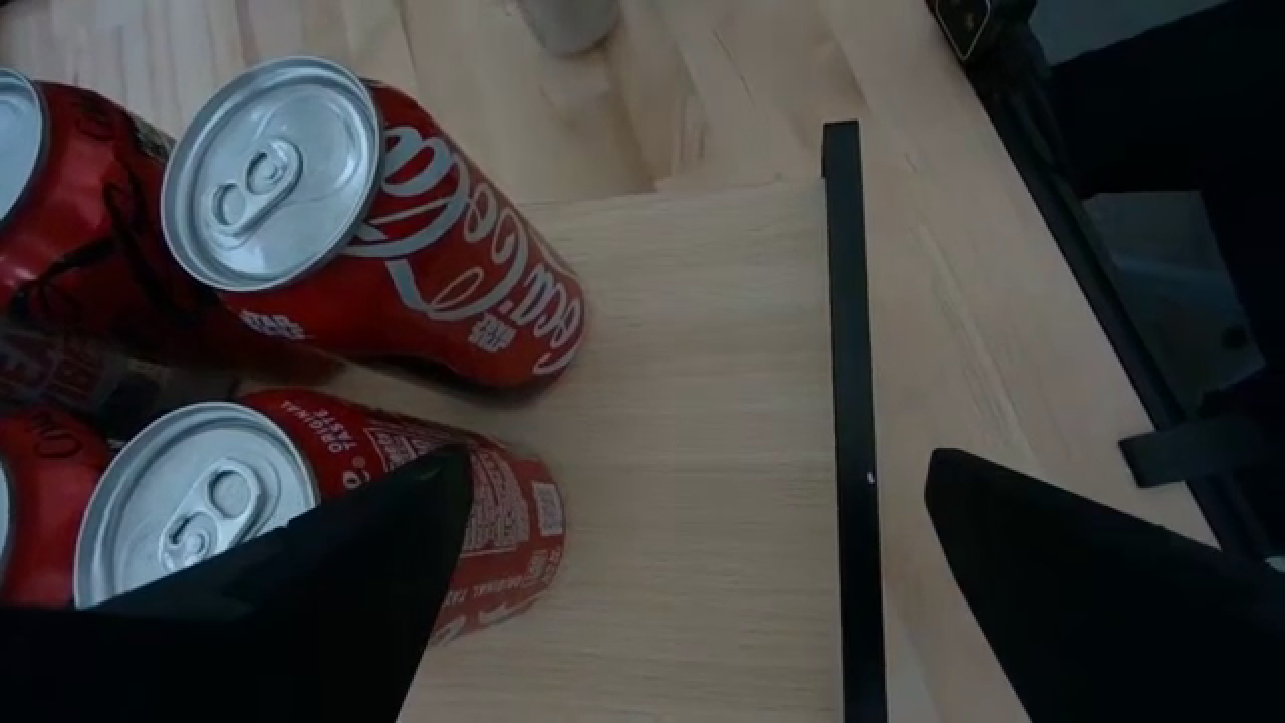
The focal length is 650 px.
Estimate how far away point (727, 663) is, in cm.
20.8
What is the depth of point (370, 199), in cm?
12.7
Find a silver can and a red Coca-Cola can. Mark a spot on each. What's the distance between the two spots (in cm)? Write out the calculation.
Silver can: pixel (207, 480), depth ≈ 11.9 cm
Red Coca-Cola can: pixel (358, 242), depth ≈ 12.8 cm
Gap across the image ≈ 5.2 cm
Depth gap = 12.8 − 11.9 = 0.9 cm
Total distance = √(gap across the image² + depth gap²) = √(5.2² + 0.9²) = 5.3 cm
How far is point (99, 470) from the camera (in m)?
0.143
